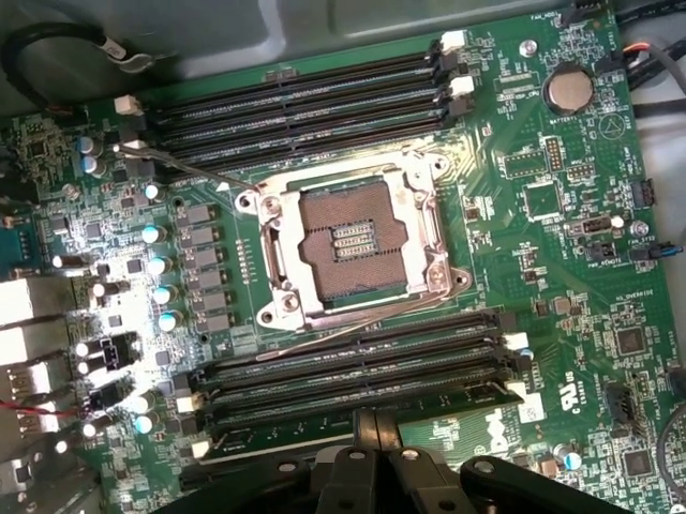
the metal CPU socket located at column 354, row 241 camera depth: 20.2 cm
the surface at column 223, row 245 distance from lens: 20.4 cm
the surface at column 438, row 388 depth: 20.0 cm
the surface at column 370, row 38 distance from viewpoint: 19.8 cm
